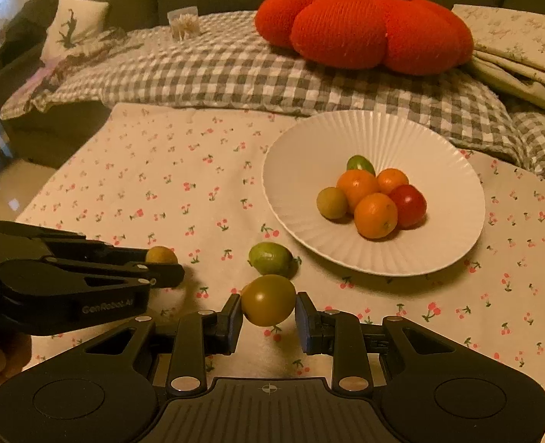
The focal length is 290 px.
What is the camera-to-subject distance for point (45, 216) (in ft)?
1.031

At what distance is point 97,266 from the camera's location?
140 mm

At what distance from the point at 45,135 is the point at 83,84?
40.0 cm

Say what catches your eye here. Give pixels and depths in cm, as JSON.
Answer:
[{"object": "white fluted plate", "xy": [443, 150], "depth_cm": 26.3}, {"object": "orange pumpkin-shaped cushion", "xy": [362, 27], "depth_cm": 28.6}, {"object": "red tomato", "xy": [408, 206], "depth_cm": 22.1}, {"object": "grey checked blanket", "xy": [212, 77], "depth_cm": 40.3}, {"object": "green fruit", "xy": [271, 259], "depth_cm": 22.2}, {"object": "yellow-green fruit", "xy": [332, 203], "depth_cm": 23.2}]

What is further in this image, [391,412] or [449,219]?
[449,219]

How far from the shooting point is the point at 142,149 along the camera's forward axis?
14.81 inches

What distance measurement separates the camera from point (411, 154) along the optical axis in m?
0.283

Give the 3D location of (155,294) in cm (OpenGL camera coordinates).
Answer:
(-10.2, -6.3, -23.0)

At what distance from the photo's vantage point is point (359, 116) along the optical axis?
310 mm

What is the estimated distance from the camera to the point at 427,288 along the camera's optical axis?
0.210 meters

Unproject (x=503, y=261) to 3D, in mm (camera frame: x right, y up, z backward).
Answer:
(228, -37, -213)

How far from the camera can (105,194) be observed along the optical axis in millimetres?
324

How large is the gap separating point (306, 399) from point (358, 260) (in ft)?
0.507

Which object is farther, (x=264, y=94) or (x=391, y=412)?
(x=264, y=94)

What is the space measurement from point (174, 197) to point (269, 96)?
19.6 centimetres

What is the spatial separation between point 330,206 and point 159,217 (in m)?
0.179

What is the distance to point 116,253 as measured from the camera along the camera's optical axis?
0.632 feet

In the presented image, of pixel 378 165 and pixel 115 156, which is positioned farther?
pixel 115 156
